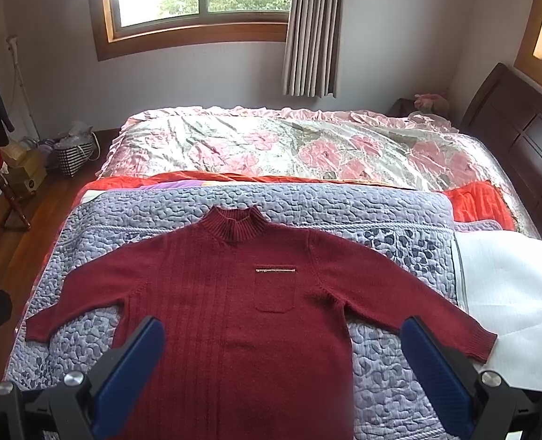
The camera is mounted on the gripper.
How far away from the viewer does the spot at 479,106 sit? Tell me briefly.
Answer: The spot at 479,106 sits about 1.29 metres away.
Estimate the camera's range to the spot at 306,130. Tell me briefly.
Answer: It's roughly 1.38 metres from the lens.
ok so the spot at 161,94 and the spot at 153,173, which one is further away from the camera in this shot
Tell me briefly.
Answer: the spot at 161,94
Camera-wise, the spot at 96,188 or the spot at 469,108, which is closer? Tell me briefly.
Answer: The spot at 96,188 is closer.
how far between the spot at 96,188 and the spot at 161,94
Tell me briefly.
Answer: My estimate is 1.25 metres.
